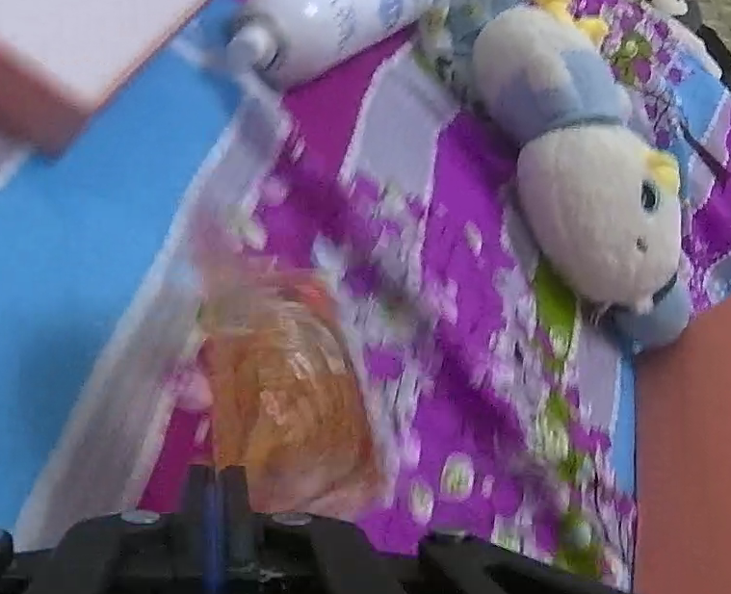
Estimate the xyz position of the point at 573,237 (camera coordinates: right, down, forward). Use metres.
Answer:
(0.135, -0.038, 0.452)

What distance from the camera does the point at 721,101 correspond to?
76.0cm

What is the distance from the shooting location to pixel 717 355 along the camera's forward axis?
468 millimetres

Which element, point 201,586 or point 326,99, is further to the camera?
point 326,99

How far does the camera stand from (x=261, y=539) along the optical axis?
0.358ft

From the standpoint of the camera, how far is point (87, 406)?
0.212m

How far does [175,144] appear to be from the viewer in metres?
0.311

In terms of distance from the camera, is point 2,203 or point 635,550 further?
point 635,550

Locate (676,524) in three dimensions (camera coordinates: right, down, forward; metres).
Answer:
(0.198, 0.135, 0.402)

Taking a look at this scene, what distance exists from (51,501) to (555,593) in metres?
0.156

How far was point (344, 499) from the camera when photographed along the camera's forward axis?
161mm

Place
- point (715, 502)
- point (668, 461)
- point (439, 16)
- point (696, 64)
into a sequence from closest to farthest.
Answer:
point (715, 502), point (668, 461), point (439, 16), point (696, 64)

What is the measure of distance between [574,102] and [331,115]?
0.180 meters

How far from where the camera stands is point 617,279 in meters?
0.460

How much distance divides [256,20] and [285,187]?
0.090 metres

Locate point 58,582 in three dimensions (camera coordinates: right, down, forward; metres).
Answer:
(-0.036, 0.035, 0.077)

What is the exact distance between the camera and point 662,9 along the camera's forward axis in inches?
56.43

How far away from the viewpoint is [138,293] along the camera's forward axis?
0.822ft

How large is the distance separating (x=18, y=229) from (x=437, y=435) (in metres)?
0.205

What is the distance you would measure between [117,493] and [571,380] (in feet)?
1.091

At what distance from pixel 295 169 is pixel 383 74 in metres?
0.164

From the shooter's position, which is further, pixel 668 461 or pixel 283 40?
pixel 668 461

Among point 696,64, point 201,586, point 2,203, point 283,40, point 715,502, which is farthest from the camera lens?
point 696,64
